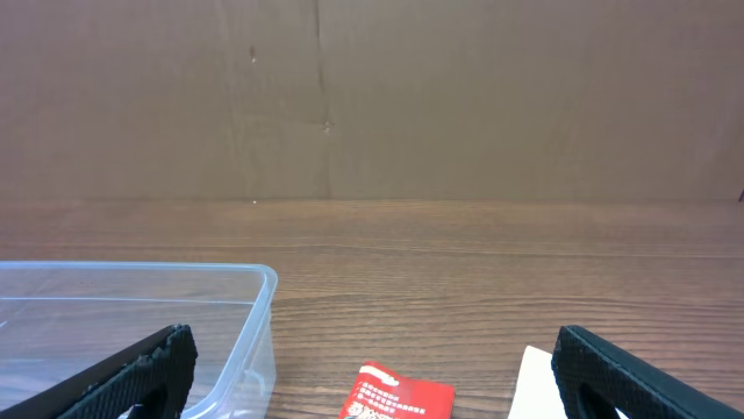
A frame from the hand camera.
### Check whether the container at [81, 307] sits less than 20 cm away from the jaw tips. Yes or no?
No

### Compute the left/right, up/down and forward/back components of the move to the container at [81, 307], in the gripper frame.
Left 24.1 cm, down 13.5 cm, forward 17.6 cm

